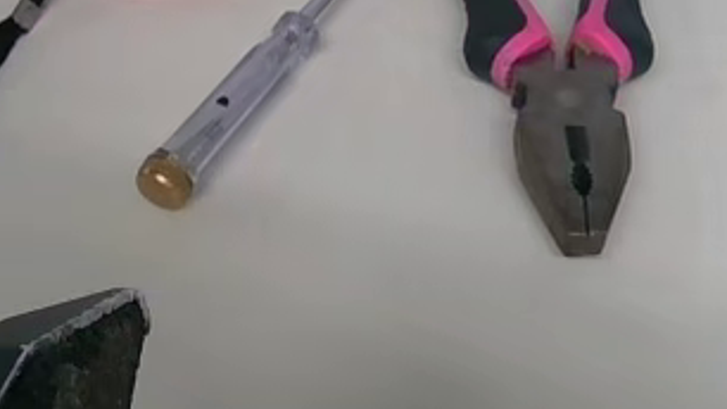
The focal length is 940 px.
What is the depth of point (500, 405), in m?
0.189
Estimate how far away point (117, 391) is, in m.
0.091
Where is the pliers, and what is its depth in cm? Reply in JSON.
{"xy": [573, 155], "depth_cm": 22.1}
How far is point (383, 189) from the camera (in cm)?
22.5
